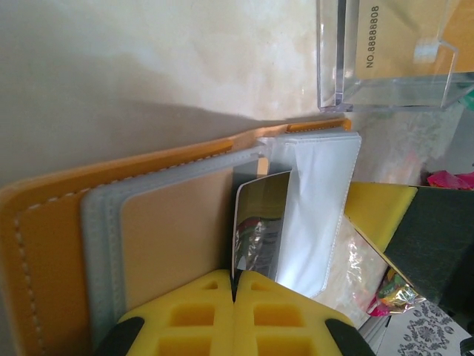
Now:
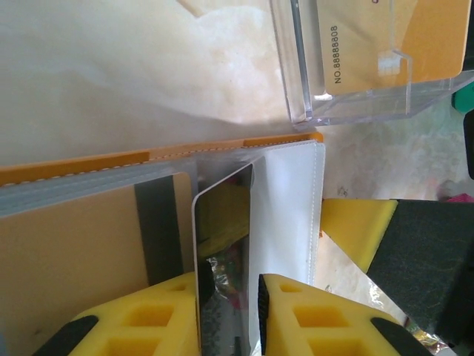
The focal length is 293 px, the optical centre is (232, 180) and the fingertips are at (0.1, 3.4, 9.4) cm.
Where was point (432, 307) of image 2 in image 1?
[439, 282]
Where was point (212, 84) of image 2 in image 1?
[257, 67]
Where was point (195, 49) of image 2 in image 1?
[245, 27]
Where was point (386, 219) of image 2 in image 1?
[406, 205]
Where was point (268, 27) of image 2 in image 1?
[311, 3]
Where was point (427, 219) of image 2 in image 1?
[443, 205]
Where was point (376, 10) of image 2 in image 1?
out of view
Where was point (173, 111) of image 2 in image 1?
[220, 97]
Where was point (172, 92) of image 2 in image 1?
[220, 76]
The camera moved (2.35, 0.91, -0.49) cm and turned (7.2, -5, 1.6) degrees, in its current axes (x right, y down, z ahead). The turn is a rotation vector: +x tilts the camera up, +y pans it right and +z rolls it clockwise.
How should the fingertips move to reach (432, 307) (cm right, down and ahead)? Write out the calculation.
Match in image 1: (439, 282)
Lens distortion: small
With the camera's turn undone = (439, 282) rotated by (-7.2, 5, -1.6) degrees = (497, 328)
Disparity in x = 497 - 432 = 65 px
Pixels from centre = 497 - 232 = 265 px
Depth = (focal length * move right - pixels from centre * move ahead) / disparity = (293 * 2.35 - 265 * (-0.49)) / 65 = (688.55 - (-129.85)) / 65 = 818.4 / 65 = 12.6 cm
Right of the camera: about 8.8 cm
Down from the camera: about 5.5 cm
Offset = (right, down, depth) - fingertips = (8.8, 5.5, 12.6) - (0.1, 3.4, 9.4) = (8.7, 2.1, 3.2) cm
Would closing now pinch that exact spot? no
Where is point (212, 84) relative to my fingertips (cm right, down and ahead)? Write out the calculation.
Match in image 1: (257, 67)
Lens distortion: small
With the camera's turn undone = (257, 67) rotated by (-7.2, 5, -1.6) degrees = (279, 106)
Disparity in x = 279 - 212 = 67 px
Pixels from centre = 279 - 232 = 47 px
Depth = (focal length * move right - pixels from centre * move ahead) / disparity = (293 * 2.35 - 47 * (-0.49)) / 67 = (688.55 - (-23.03)) / 67 = 711.58 / 67 = 10.6 cm
Right of the camera = (x - centre x) * depth / focal length = (212 - 232) * 10.6 / 293 = -0.7 cm
Down from the camera = (y - centre y) * depth / focal length = (84 - 180) * 10.6 / 293 = -3.5 cm
Offset = (right, down, depth) - fingertips = (-0.7, -3.5, 10.6) - (0.1, 3.4, 9.4) = (-0.8, -6.9, 1.2) cm
Would closing now pinch that exact spot? no
